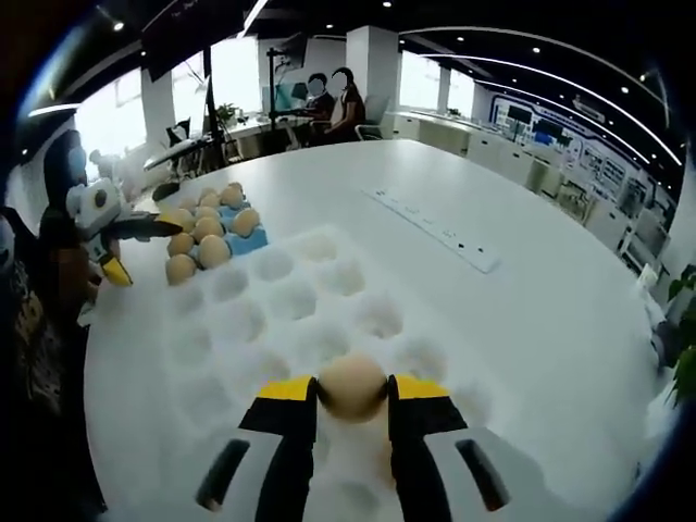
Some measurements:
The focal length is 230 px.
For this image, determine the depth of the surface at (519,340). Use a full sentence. Measured from the camera, the surface at (519,340) is 195 mm away.
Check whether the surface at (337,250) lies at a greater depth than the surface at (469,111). no
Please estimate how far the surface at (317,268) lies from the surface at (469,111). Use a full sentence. The real-world distance between the surface at (317,268) and the surface at (469,111) is approximately 7729 mm.
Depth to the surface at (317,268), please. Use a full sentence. The photo places the surface at (317,268) at a depth of 229 mm.
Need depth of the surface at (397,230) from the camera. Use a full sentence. The surface at (397,230) sits 343 mm from the camera.
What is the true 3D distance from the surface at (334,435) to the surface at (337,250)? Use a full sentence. The surface at (334,435) and the surface at (337,250) sit about 183 mm from each other.
